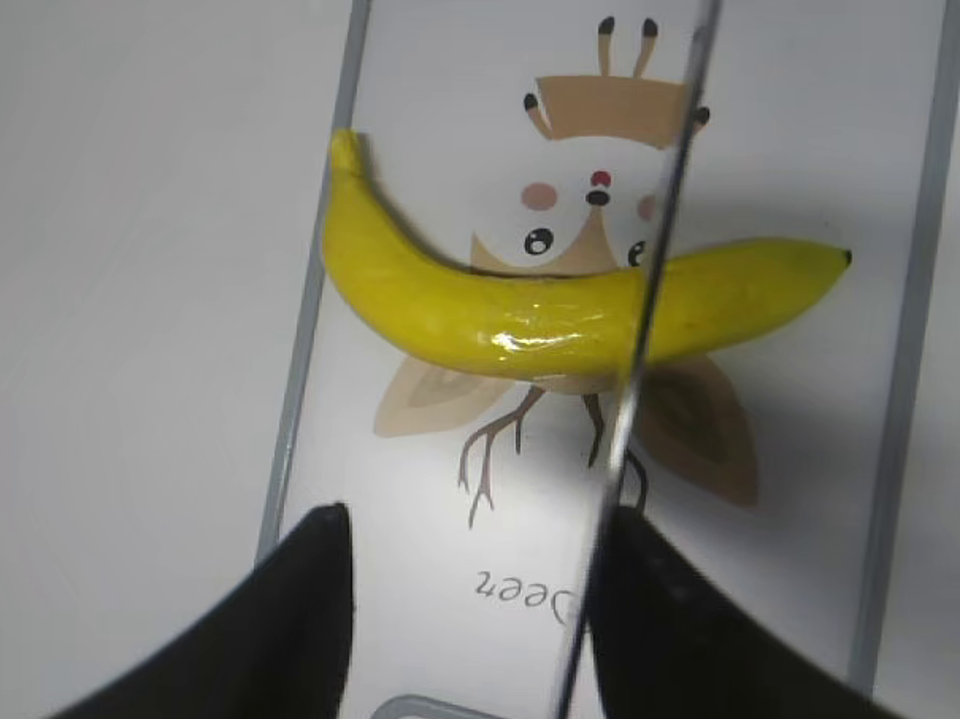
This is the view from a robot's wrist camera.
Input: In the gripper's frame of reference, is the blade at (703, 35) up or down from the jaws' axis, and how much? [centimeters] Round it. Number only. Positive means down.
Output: -8
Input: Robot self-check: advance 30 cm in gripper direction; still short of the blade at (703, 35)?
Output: No
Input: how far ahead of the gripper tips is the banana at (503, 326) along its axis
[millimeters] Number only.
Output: 143
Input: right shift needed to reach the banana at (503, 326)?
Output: Yes
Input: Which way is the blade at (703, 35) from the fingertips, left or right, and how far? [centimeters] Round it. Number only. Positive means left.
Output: -9
